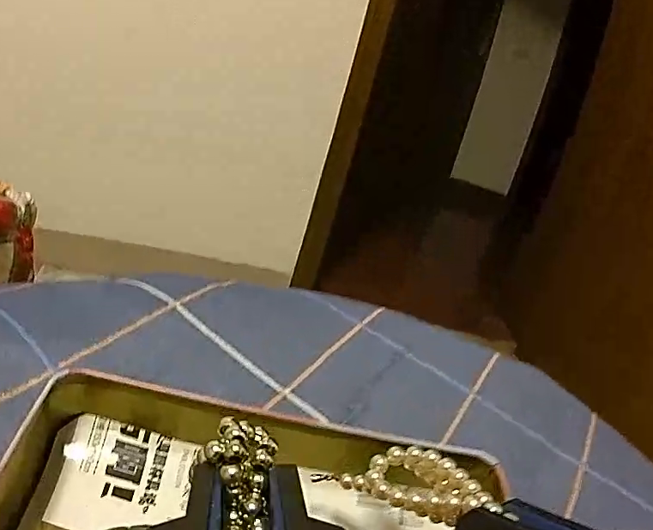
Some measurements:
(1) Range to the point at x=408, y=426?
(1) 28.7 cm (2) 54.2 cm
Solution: 1
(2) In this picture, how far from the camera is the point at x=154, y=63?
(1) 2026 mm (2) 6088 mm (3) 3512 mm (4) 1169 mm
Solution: 4
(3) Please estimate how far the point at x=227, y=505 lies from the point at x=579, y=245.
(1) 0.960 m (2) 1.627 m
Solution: 2
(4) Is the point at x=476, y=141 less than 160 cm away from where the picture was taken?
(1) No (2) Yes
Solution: 1
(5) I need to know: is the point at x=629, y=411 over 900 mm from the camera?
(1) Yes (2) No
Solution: 1
